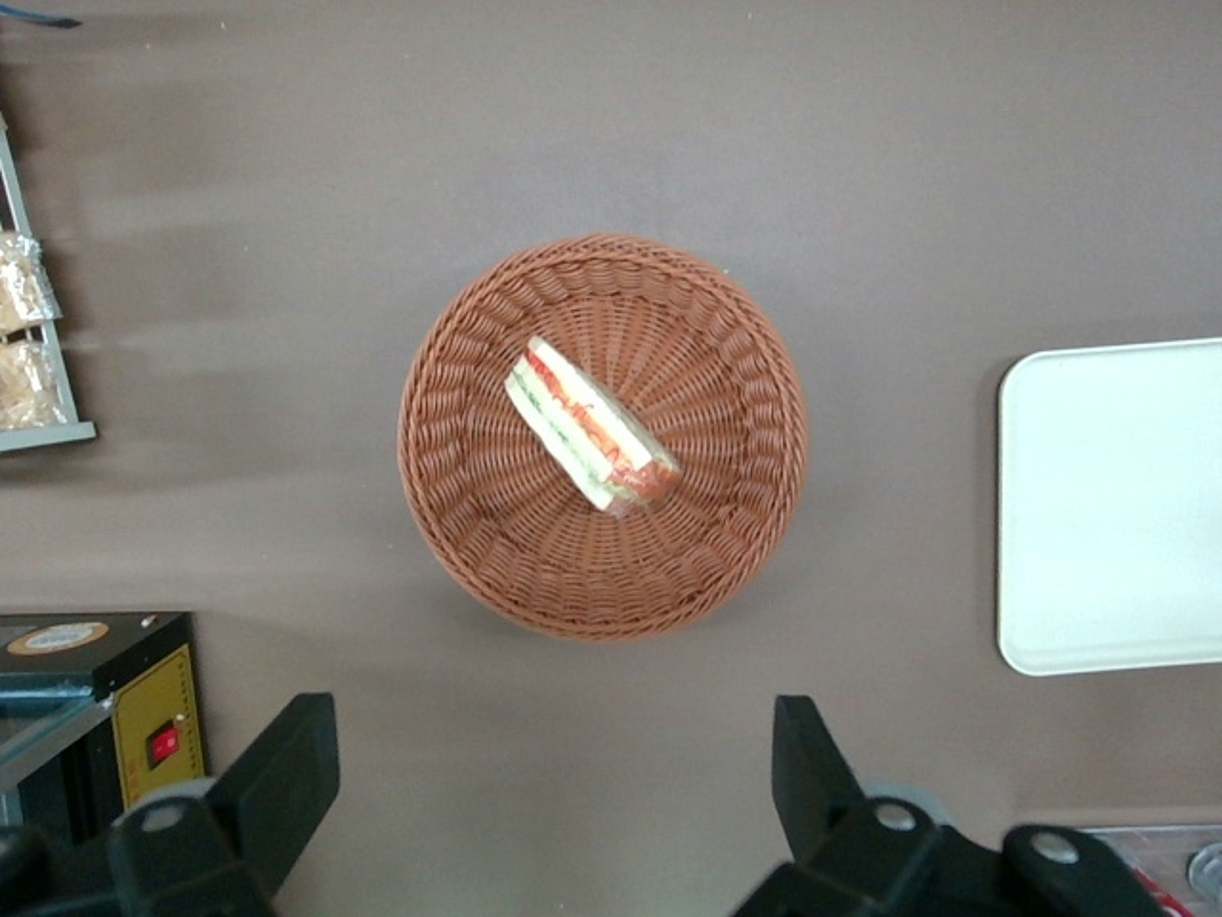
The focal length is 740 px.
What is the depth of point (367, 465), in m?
0.591
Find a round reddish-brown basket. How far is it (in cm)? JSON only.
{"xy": [459, 518], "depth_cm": 56.5}
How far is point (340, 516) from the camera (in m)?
0.597
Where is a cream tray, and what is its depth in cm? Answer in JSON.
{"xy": [1116, 505], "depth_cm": 59.4}
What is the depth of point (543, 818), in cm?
64.0
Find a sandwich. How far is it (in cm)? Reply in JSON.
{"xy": [589, 430], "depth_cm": 47.9}
